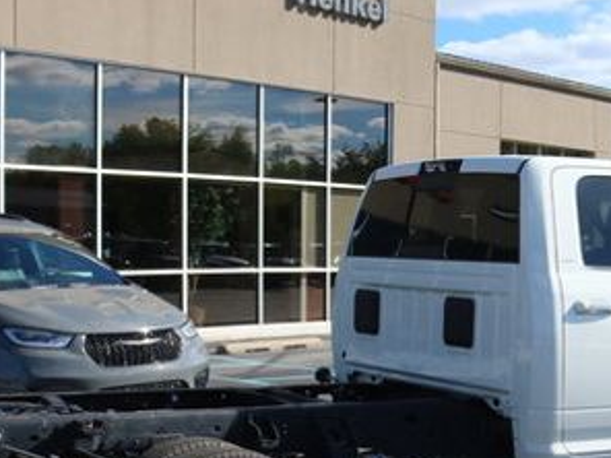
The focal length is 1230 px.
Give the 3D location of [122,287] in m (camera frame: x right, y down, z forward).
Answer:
(-1.50, 0.49, 10.33)

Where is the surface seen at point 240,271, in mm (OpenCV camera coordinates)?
(-943, 624, 18188)

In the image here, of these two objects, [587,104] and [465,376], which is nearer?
[465,376]

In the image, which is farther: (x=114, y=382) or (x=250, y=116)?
(x=250, y=116)

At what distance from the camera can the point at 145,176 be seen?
55.7 feet

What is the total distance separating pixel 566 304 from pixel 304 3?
1350 cm

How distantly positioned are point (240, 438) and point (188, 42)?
12127mm

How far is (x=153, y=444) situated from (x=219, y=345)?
458 inches

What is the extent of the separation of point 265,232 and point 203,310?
1.79 meters

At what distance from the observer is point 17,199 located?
1550cm

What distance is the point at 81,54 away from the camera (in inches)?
634

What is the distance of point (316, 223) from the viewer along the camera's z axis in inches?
772

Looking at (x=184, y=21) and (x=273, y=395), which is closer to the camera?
(x=273, y=395)

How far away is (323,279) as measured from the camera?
19.7 meters

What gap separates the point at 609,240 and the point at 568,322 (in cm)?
61

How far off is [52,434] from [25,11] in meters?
11.0

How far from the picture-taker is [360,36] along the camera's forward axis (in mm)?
19741

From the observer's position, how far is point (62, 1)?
15.9 meters

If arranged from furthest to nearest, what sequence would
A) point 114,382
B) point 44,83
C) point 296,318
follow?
point 296,318, point 44,83, point 114,382

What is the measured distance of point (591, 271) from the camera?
236 inches

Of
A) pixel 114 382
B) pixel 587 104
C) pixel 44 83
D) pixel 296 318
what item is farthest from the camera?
pixel 587 104

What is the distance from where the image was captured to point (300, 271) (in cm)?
1924

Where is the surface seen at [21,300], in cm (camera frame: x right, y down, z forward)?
(-206, 53, 920)
